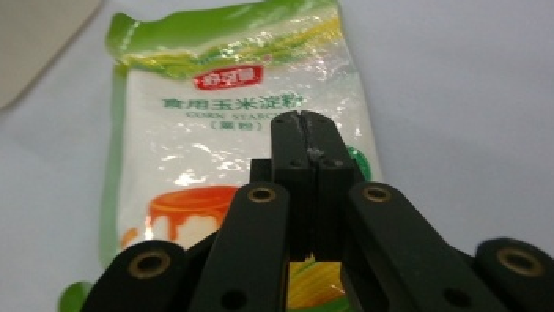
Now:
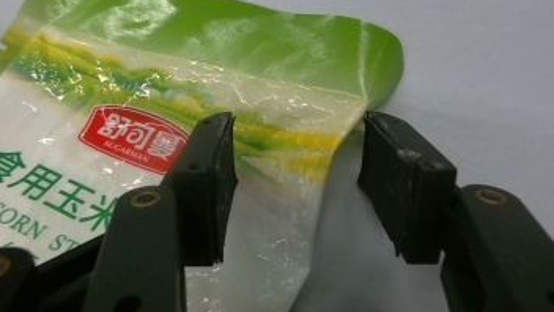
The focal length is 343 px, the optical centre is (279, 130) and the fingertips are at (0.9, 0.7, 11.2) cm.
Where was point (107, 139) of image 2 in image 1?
[213, 85]
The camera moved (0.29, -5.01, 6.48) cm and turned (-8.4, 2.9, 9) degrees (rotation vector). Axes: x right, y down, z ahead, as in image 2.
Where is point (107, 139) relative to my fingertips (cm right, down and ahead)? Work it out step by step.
Same point in image 1: (213, 85)
Lens distortion: small
Without the rotation = (213, 85) rotated by (8.4, -2.9, -9) degrees = (182, 45)
Parallax in y = 45 - 139 = -94 px
Pixels from centre = 45 - 130 = -85 px
Depth = (focal length × move down - pixels from centre × move ahead) / parallax = (343 × (-5.01) - (-85) × 6.48) / (-94) = (-1718.43 - (-550.8)) / (-94) = -1167.63 / (-94) = 12.4 cm
Right of the camera = (x - centre x) × depth / focal length = (107 - 279) × 12.4 / 343 = -6.2 cm
Down from the camera = (y - centre y) × depth / focal length = (139 - 130) × 12.4 / 343 = 0.3 cm
Offset = (right, down, depth) - fingertips = (-6.2, 0.3, 12.4) - (0.9, 0.7, 11.2) = (-7.1, -0.4, 1.2) cm
Would closing now pinch that exact spot? no
